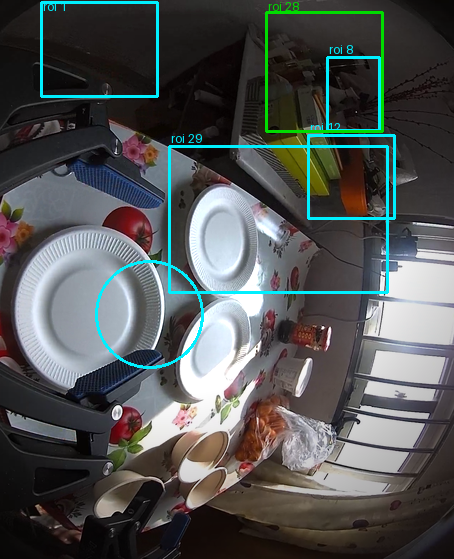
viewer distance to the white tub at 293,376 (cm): 53
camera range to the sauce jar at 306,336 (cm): 51
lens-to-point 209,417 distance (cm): 36
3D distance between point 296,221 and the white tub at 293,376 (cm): 50
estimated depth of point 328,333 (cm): 49
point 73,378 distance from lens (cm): 17
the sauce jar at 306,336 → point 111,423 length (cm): 52
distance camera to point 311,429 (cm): 44
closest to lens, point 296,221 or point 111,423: point 111,423
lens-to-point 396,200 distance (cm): 56
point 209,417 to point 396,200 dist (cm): 86
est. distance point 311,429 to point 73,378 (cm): 55
